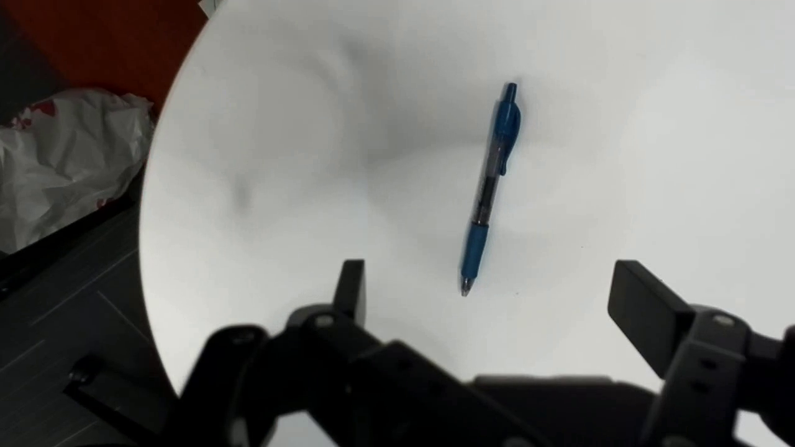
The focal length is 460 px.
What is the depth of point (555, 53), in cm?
25.1
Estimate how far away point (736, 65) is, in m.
0.248
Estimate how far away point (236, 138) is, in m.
0.279
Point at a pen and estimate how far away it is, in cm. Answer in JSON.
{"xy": [487, 190], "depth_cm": 27.2}
